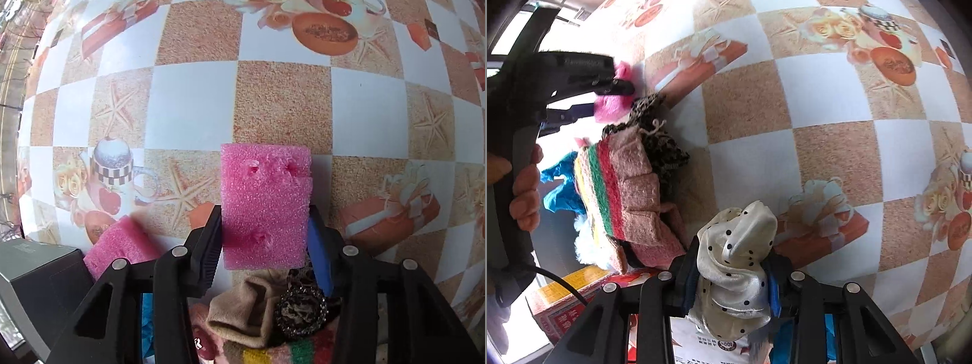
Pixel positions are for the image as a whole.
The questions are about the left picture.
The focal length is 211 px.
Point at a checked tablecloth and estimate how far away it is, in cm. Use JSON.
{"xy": [187, 116], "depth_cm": 13.3}
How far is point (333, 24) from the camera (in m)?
0.133
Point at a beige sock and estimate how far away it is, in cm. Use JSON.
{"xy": [242, 312], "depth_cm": 10.1}
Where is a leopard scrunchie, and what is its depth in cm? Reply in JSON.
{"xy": [299, 308], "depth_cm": 9.7}
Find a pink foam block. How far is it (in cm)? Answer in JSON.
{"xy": [266, 198], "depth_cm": 10.1}
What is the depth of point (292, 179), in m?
0.101
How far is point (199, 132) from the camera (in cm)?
13.3
